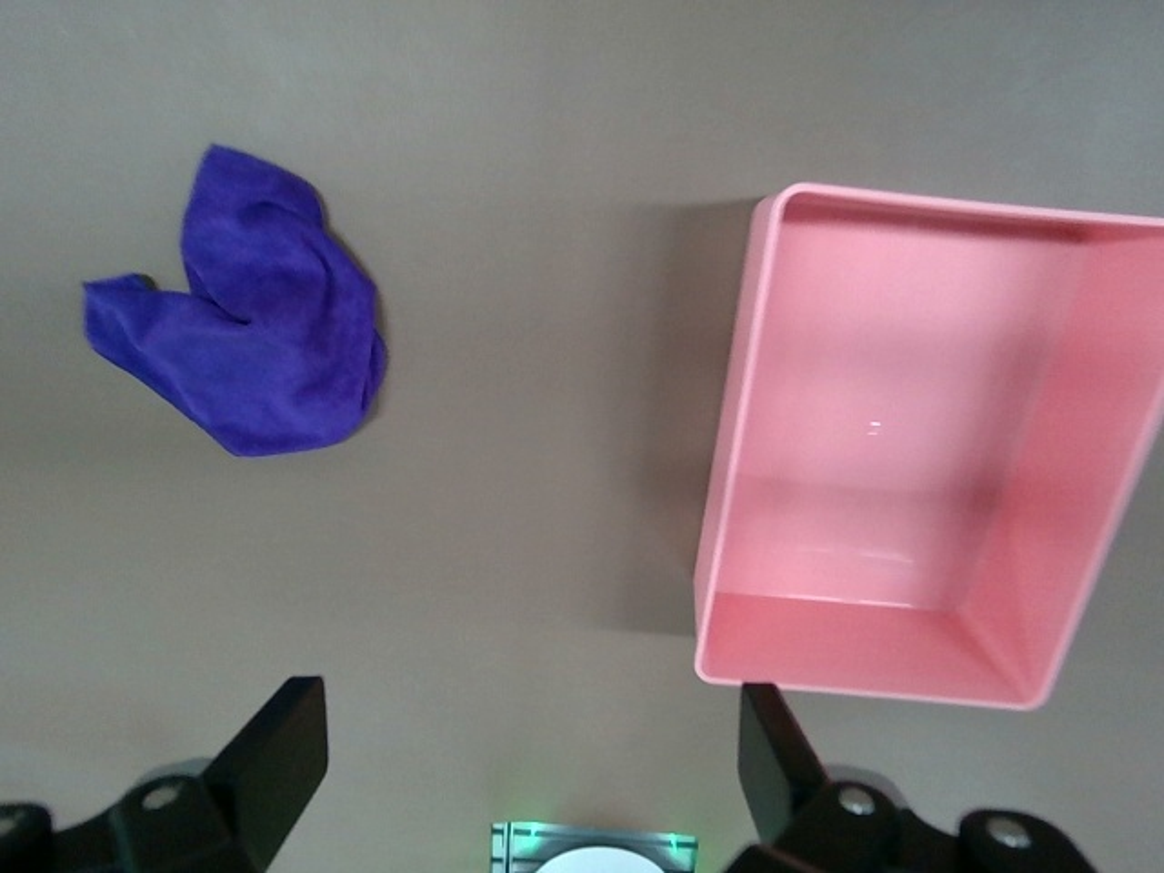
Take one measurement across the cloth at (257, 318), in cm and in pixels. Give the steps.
Real span ≈ 16.0 cm
Edges: (180, 247), (363, 417)
Apparent span = √((363 - 180)² + (417 - 247)²) = 250 px
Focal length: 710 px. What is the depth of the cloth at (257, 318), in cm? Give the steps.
Distance = focal length × real span / apparent span = 710 × 16.0 / 250 = 45.4 cm
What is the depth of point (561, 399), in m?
0.51
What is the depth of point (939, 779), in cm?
63.2
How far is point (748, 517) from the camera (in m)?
0.54
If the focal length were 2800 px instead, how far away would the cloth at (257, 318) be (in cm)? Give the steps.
Distance = focal length × real span / apparent span = 2800 × 16.0 / 250 = 179.2 cm
